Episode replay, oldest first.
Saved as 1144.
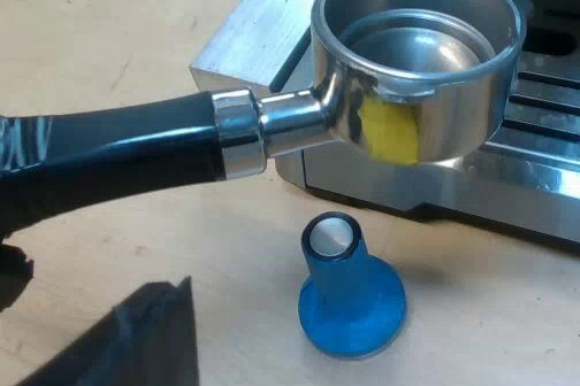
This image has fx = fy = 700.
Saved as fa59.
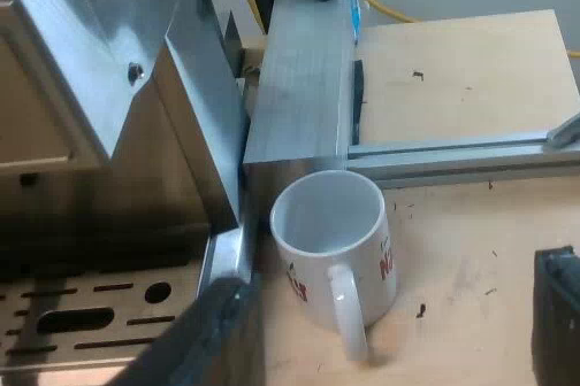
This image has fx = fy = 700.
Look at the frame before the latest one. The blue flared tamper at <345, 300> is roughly five centimetres across.
